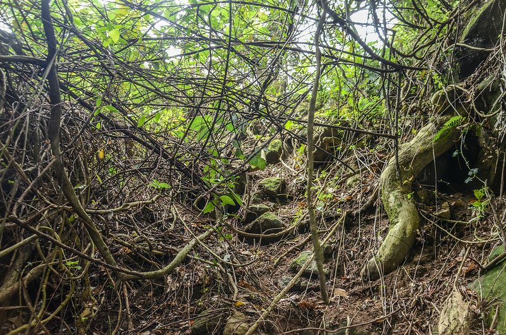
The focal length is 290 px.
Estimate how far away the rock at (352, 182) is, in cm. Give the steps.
Edges: (345, 184), (359, 177)
Real size ≈ 22.1 cm
Apparent size = √((359 − 345)² + (184 − 177)²) = 16 px
Distance from the camera = focal length × real size ÷ apparent size = 290 × 22.1 ÷ 16 = 400.6 cm
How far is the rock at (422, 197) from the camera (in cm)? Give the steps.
Edges: (421, 188), (421, 203)
Real size ≈ 17.0 cm
Apparent size = 203 − 188 = 15 px
Distance from the camera = focal length × real size ÷ apparent size = 290 × 17.0 ÷ 15 = 328.7 cm
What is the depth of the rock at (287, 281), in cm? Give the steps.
Edges: (277, 282), (301, 284)
Real size ≈ 27.3 cm
Apparent size = √((301 − 277)² + (284 − 282)²) = 24 px
Distance from the camera = focal length × real size ÷ apparent size = 290 × 27.3 ÷ 24 = 329.9 cm
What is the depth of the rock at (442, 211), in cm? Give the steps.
Edges: (445, 201), (445, 219)
Real size ≈ 18.2 cm
Apparent size = 219 − 201 = 18 px
Distance from the camera = focal length × real size ÷ apparent size = 290 × 18.2 ÷ 18 = 293.2 cm
